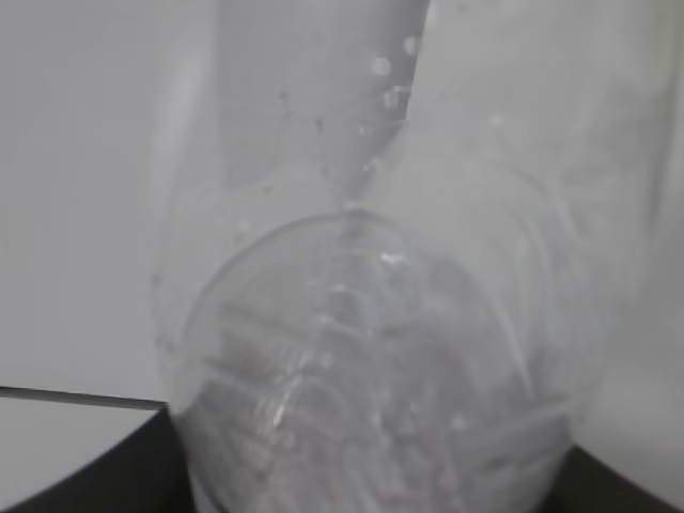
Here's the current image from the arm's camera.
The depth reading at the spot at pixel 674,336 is 8.3 in.
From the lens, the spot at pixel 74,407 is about 13.6 in away.
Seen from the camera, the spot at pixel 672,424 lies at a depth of 8.0 in.
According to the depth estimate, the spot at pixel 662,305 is 8.6 in from the camera.
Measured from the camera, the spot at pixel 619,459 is 8.6 in away.
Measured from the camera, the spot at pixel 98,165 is 13.9 in away.
